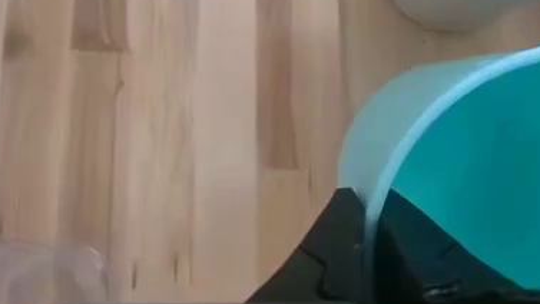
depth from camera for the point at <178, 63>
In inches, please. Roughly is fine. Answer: It's roughly 14 inches from the lens.
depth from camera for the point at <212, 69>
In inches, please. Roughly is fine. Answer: It's roughly 14 inches from the lens.
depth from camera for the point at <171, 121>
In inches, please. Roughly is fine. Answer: It's roughly 13 inches from the lens.
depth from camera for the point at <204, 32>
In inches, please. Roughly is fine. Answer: It's roughly 14 inches from the lens.
